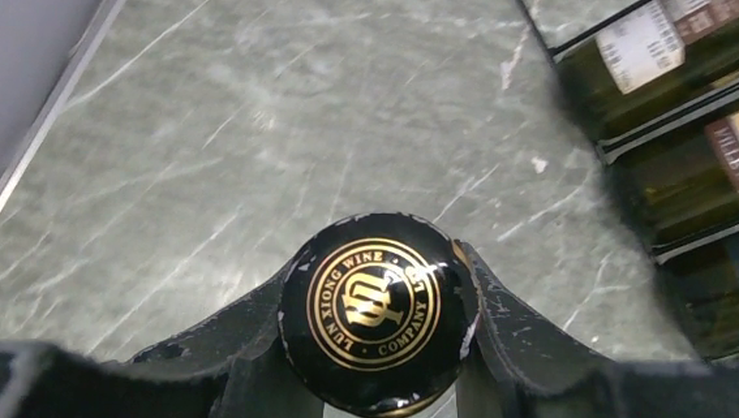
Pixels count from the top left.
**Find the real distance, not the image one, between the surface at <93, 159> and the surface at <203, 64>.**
Roughly 9.6 centimeters.

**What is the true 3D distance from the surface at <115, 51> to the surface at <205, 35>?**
Roughly 6.0 centimeters.

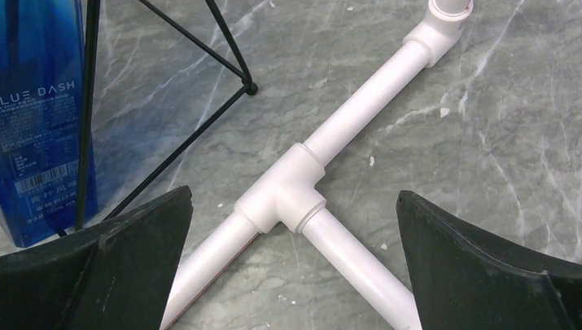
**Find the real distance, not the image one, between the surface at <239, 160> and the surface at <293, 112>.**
Roughly 6.3 centimeters.

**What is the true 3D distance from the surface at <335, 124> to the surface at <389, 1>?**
Roughly 15.0 centimeters.

